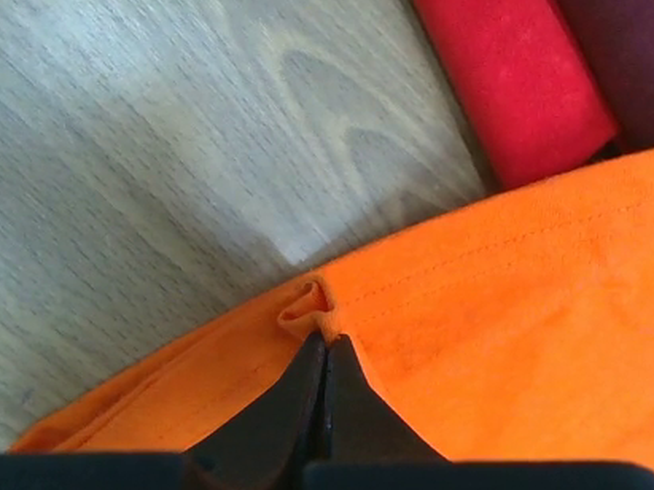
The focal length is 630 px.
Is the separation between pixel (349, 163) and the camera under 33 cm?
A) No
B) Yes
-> B
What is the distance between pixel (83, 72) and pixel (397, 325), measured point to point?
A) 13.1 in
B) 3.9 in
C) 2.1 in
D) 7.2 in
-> B
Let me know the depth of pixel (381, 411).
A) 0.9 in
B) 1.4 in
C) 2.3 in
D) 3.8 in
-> D
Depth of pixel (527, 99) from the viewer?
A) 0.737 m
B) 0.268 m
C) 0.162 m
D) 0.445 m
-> C
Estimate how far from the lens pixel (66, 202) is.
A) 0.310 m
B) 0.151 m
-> B
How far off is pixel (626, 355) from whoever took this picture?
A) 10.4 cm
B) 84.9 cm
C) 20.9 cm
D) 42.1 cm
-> C
